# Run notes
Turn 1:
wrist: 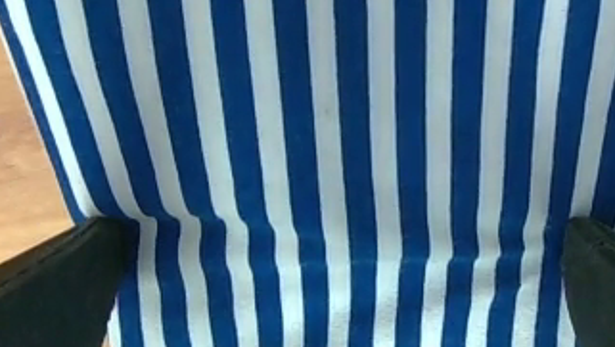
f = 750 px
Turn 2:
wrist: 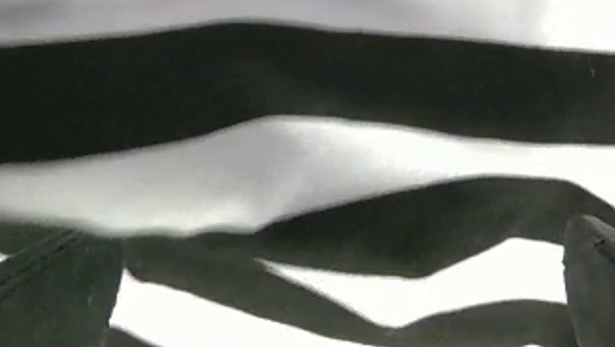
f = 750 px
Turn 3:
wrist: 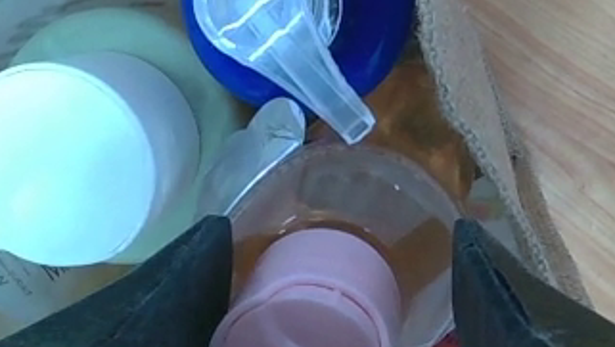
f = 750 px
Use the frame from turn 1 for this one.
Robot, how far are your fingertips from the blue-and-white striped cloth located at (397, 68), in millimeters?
39 mm
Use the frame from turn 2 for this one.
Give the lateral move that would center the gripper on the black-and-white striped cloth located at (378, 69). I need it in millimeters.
Right by 8 mm
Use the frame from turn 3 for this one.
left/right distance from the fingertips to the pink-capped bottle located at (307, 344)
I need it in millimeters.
Left by 4 mm
